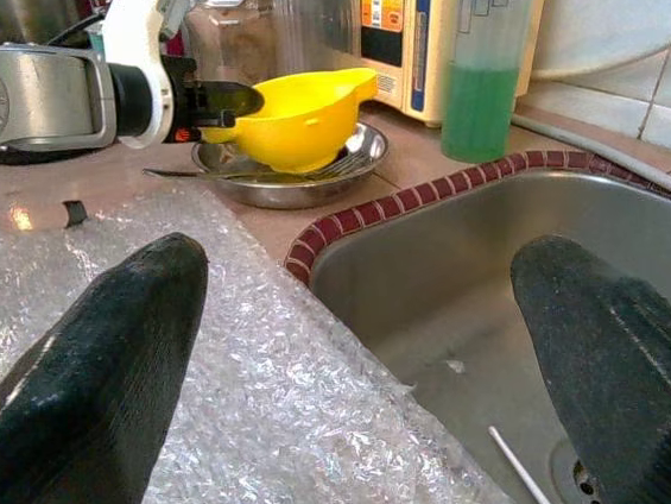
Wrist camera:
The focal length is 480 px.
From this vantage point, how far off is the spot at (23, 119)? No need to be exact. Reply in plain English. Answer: 0.25 metres.
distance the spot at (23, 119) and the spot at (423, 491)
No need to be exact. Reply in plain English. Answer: My estimate is 0.26 metres.
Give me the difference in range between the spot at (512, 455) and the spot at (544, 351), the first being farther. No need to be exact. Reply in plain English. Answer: Depth difference is 0.27 metres.
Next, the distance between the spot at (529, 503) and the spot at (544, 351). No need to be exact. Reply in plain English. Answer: Looks like 0.31 metres.
